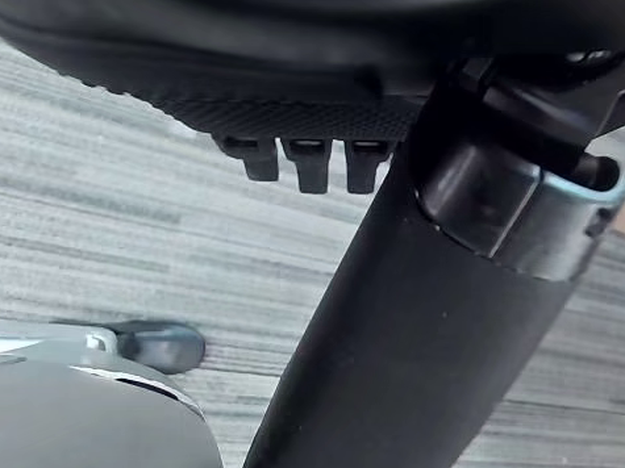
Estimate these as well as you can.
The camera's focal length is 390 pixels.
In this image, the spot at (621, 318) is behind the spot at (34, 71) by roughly 15.8cm.
